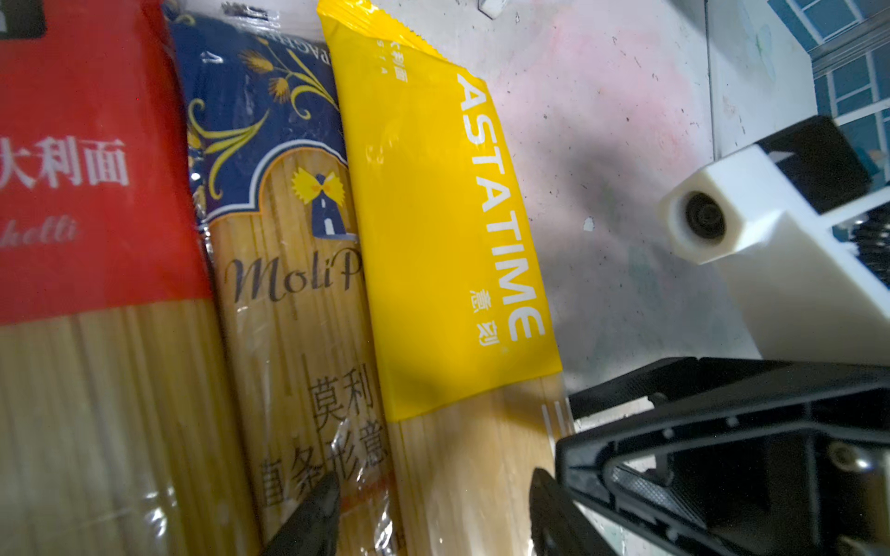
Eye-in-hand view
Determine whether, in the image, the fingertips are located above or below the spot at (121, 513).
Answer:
above
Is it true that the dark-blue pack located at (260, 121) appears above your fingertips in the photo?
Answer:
yes
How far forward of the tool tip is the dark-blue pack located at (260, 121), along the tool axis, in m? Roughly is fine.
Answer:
0.05 m
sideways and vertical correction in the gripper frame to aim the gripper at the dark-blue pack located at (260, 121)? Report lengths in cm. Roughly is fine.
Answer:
left 5 cm and up 9 cm
